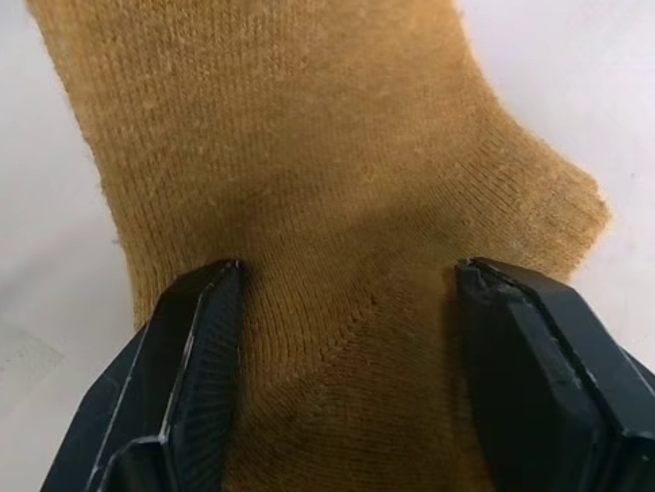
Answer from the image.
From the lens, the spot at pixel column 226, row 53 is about 3 in away.
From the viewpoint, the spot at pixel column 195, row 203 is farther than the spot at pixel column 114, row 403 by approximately 1 in.
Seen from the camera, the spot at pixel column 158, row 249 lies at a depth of 4 in.
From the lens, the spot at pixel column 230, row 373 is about 3 in away.
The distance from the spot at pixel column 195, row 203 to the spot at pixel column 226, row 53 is 1 in.
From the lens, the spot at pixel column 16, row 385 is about 4 in away.
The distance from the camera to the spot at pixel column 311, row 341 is 4 in.
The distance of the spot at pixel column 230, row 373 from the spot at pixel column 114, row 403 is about 1 in.
